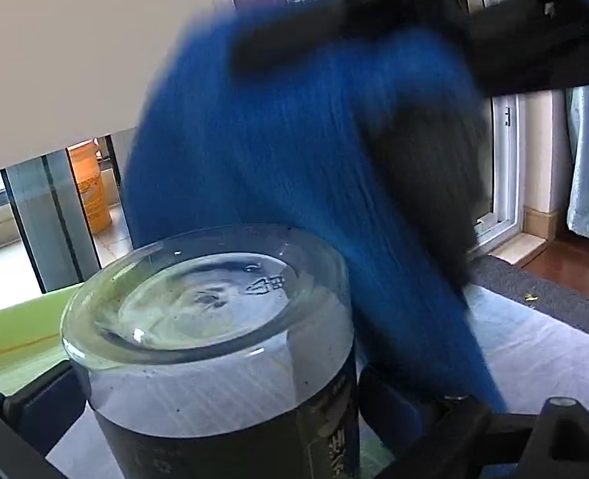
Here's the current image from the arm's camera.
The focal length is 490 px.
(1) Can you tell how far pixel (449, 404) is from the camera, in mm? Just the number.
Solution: 98
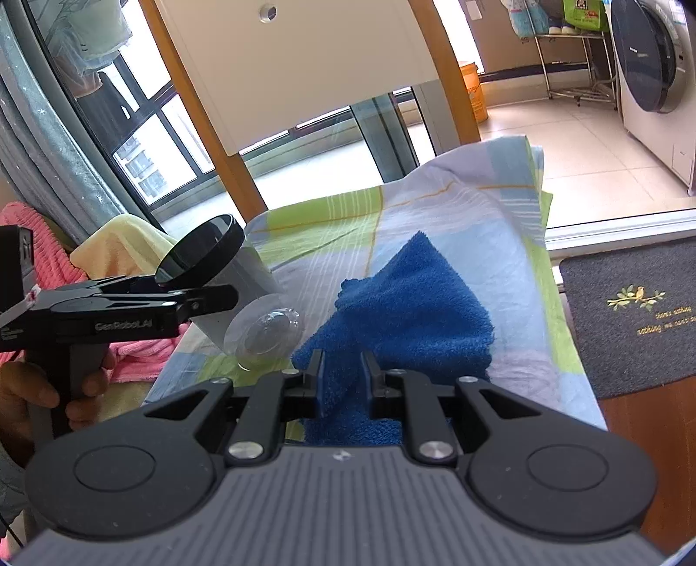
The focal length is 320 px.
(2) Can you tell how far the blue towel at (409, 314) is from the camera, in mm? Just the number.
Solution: 210
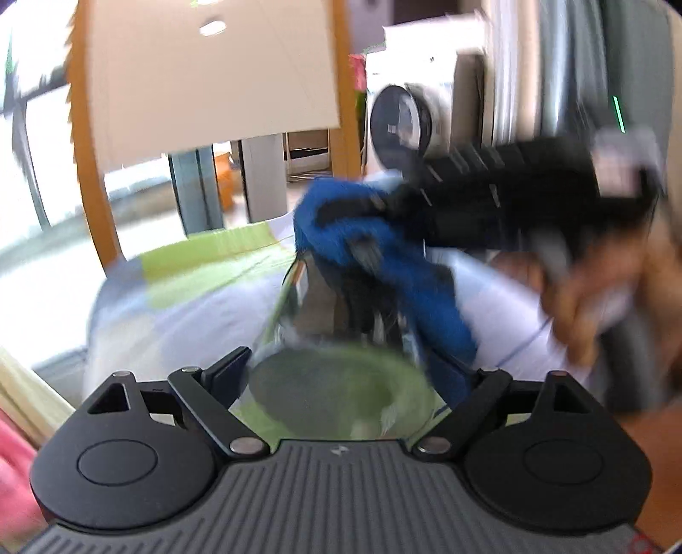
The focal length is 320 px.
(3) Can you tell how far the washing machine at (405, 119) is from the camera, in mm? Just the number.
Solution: 1344
